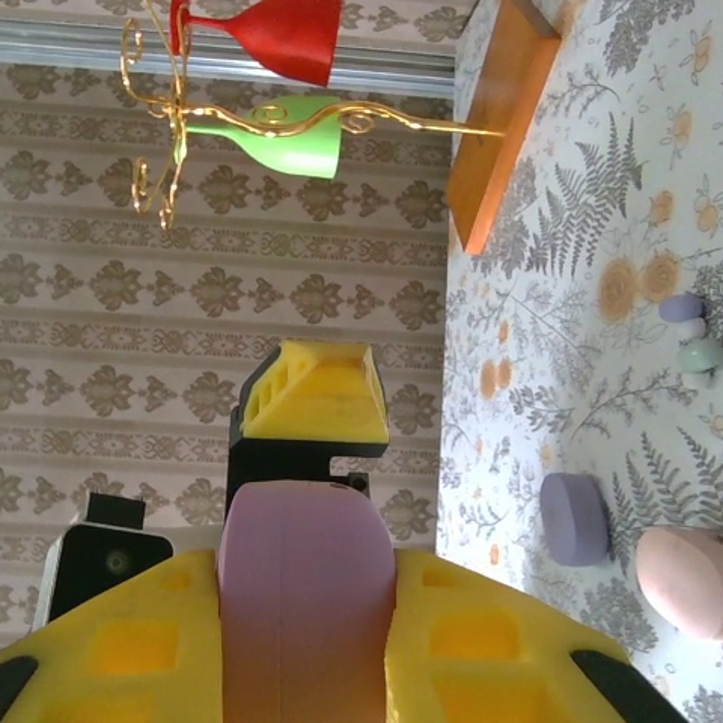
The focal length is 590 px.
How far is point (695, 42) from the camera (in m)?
0.309
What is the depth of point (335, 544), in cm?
8.1
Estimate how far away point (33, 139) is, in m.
0.797
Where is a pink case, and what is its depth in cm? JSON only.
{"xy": [701, 582], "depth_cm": 25.0}
